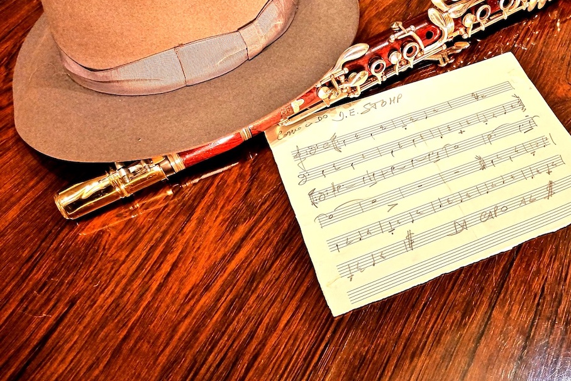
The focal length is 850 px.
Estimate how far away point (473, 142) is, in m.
0.69
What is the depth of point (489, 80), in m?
0.73
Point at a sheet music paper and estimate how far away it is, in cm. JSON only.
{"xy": [430, 179], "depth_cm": 66.8}
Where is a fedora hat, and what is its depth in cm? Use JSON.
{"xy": [173, 19], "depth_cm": 61.9}
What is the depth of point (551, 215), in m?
0.65
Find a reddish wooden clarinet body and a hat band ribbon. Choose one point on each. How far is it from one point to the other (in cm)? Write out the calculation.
Reddish wooden clarinet body: at (454, 20), depth ≈ 72.8 cm
Hat band ribbon: at (194, 54), depth ≈ 64.3 cm
Offset in the image plane ≈ 20.8 cm
Depth offset = 72.8 - 64.3 = 8.5 cm
Total distance = √(offset in the image plane² + depth offset²) = √(20.8² + 8.5²) = 22.5 cm
